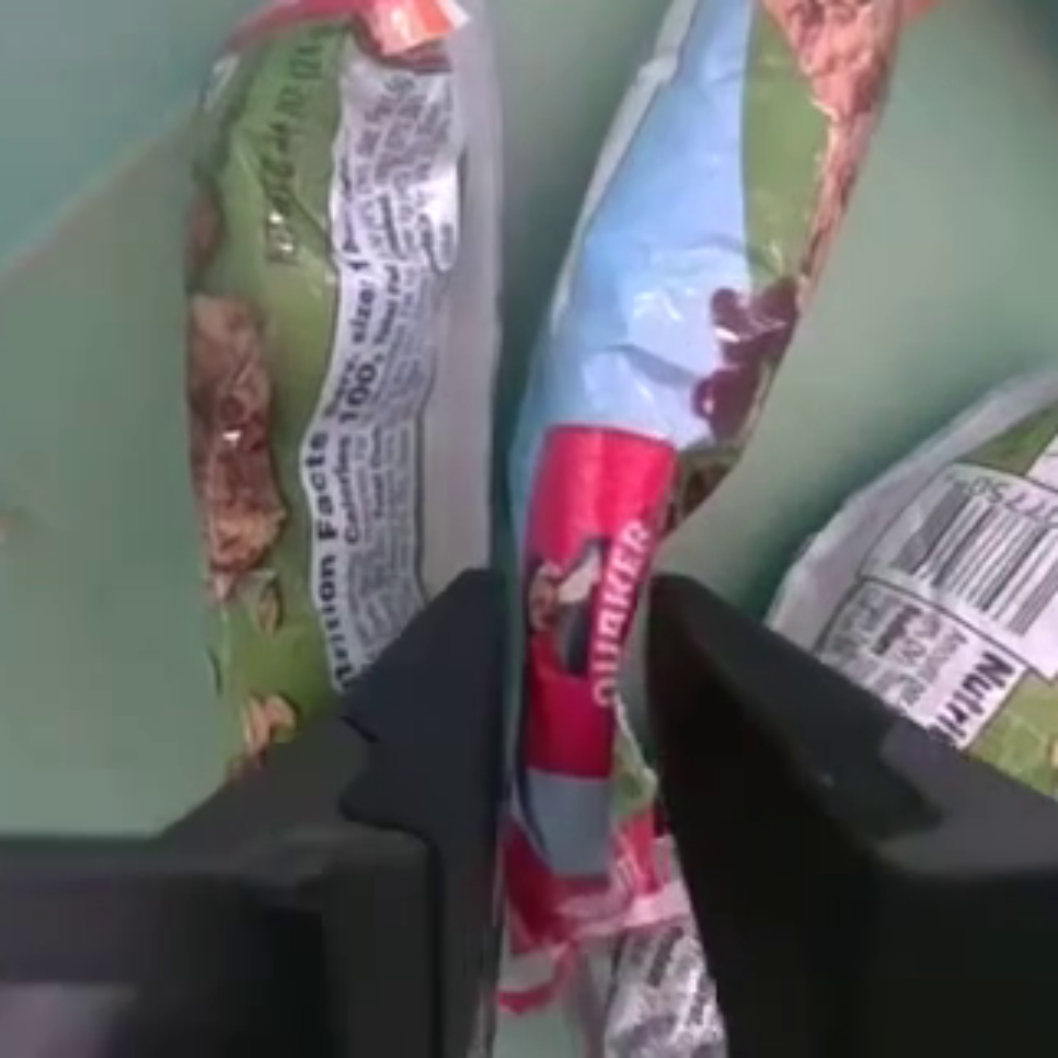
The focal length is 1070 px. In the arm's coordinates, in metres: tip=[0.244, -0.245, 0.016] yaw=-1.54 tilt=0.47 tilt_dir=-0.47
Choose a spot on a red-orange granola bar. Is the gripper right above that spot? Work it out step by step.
Red-orange granola bar: pixel (652, 501)
Going straight down, the gripper lands at: (576, 646)
Error right in the picture ≈ 0.001 m
Error up in the picture ≈ 0.014 m
Picture right, in the arm's axes = (cos(yaw), sin(yaw)) = (cos(-1.54), sin(-1.54)) = (0.031, -1.000)
Picture up, in the arm's axes = (-sin(yaw), cos(yaw)) = (1.000, 0.031)
Move = error right × picture right + error up × picture up = 0.001 × (0.031, -1.000) + 0.014 × (1.000, 0.031) = (0.014, -0.001) m
Goal = tip + move = (0.244, -0.245) + (0.014, -0.001) = (0.258, -0.246) m
Length of the move = √(0.014² + (-0.001)²) = 0.014 m
Lined up (within 0.02 m)? 0.014 < 0.02, so yes
